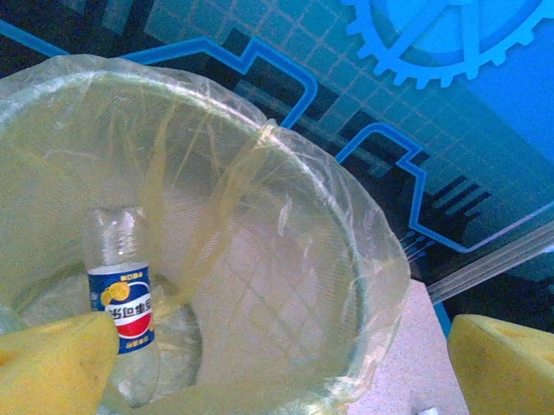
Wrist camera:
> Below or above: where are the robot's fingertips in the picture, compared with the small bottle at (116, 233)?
below
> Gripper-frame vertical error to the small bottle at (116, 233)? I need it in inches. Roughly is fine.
down: 4 in
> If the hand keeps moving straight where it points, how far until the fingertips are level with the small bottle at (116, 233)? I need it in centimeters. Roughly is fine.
about 21 cm
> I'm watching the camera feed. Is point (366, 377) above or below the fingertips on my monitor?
below
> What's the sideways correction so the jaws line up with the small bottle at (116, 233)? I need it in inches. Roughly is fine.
left: 6 in
